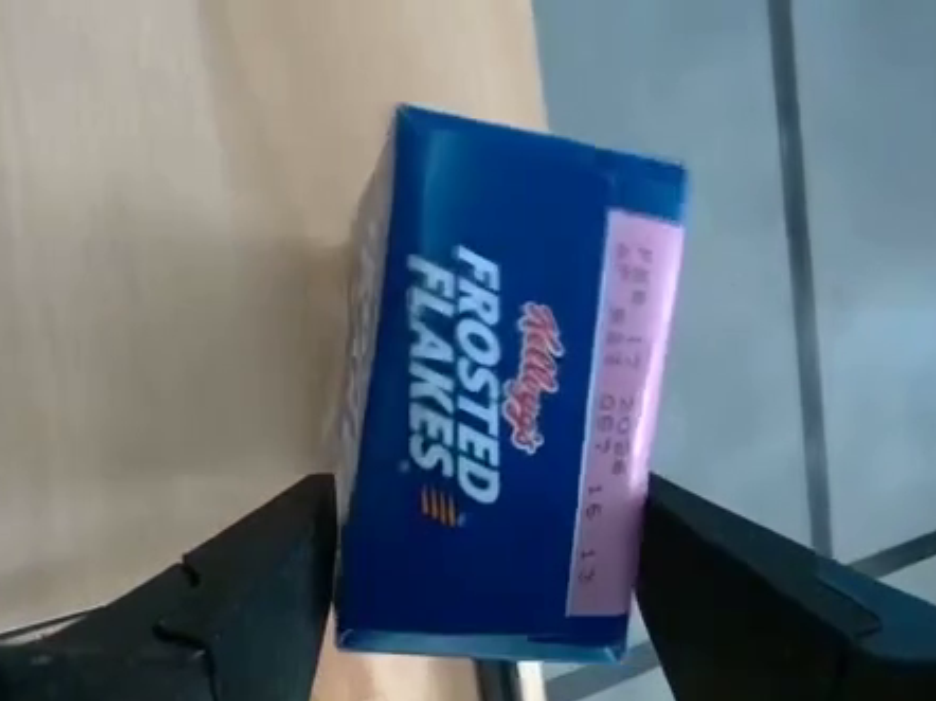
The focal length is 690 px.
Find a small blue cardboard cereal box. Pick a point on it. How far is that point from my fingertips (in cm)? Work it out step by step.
Where the fingertips would meet: pixel (487, 499), depth ≈ 10.9 cm
Small blue cardboard cereal box: pixel (519, 223), depth ≈ 8.8 cm
Forward = object depth − fingertip depth = 8.8 − 10.9 = -2.1 cm
Right of the fingertips ≈ 0.2 cm
Down from the fingertips ≈ -3.9 cm
Total distance = √(forward² + right² + down²) = √((-2.1)² + 0.2² + (-3.9)²) = 4.4 cm
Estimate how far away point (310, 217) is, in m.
0.200
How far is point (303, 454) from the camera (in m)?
0.204
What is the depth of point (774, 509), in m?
1.663
